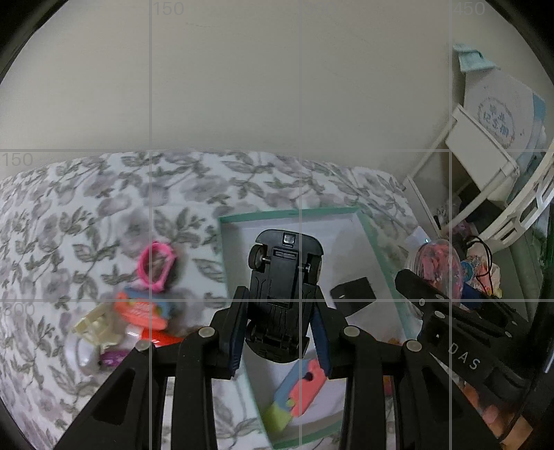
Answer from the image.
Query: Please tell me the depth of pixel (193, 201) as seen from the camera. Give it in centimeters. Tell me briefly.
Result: It's roughly 30.9 centimeters from the lens.
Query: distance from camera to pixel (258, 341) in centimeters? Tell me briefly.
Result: Somewhere near 10.4 centimeters.
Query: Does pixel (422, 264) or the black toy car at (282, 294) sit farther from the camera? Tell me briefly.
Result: Pixel (422, 264), it's more distant.
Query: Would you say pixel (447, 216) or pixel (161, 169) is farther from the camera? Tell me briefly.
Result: Pixel (447, 216) is further.
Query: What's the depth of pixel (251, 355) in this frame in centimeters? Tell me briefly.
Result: Roughly 21.8 centimeters from the viewpoint.
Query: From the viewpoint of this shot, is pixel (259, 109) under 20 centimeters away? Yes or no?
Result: No.
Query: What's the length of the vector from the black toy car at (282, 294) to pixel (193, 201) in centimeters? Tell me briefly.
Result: Close to 25.9 centimeters.
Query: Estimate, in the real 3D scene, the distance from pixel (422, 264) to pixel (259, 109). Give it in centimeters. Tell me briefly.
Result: 36.5 centimeters
